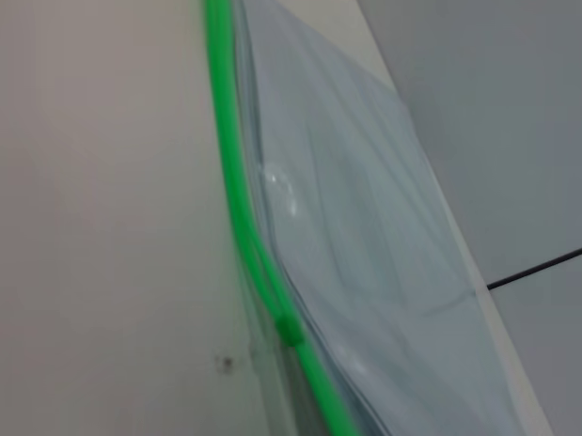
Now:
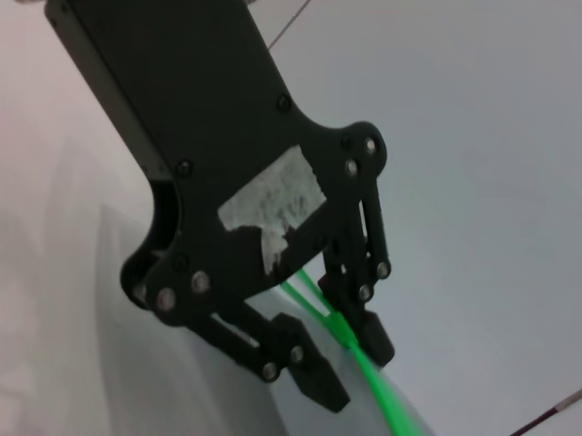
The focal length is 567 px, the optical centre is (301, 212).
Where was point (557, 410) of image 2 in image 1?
out of view
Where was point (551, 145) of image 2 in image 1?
out of view
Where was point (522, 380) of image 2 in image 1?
out of view
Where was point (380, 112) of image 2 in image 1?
out of view
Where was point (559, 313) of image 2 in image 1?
out of view
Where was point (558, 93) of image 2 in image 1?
out of view
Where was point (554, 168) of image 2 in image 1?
out of view
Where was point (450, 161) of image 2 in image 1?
out of view
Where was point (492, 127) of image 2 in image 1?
out of view
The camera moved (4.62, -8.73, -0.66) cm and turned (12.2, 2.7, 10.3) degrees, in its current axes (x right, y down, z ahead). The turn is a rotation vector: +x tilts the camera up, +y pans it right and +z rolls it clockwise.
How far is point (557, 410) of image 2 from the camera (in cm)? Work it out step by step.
Same point in image 1: out of view, so can't triangulate
Depth ≈ 40.7 cm
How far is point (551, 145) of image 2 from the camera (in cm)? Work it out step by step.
Same point in image 1: out of view, so can't triangulate
Depth ≈ 44.3 cm
